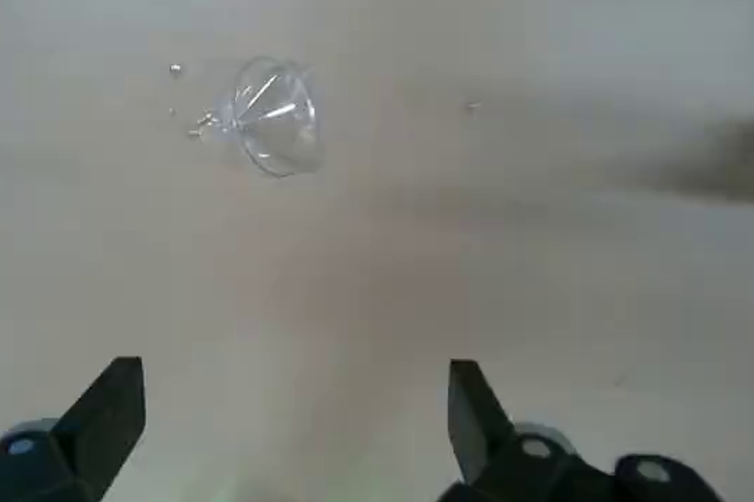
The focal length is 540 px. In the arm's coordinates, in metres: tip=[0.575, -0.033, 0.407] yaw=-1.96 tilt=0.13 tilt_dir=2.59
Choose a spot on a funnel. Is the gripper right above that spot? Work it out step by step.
Funnel: pixel (271, 116)
Spot straight below the gripper: (335, 141)
Error right in the image ≈ -0.065 m
Error up in the image ≈ 0.026 m
Image right, in the arm's axes = (cos(yaw), sin(yaw)) = (cos(-1.96), sin(-1.96)) = (-0.379, -0.925)
Image up, in the arm's axes = (-sin(yaw), cos(yaw)) = (0.925, -0.379)
Move = error right × image right + error up × image up = -0.065 × (-0.379, -0.925) + 0.026 × (0.925, -0.379) = (0.049, 0.050) m
Target = tip + move = (0.575, -0.033) + (0.049, 0.050) = (0.624, 0.017) m
Length of the move = √(0.049² + 0.050²) = 0.070 m
Lined up (within 0.02 m)? 0.070 ≥ 0.02, so no
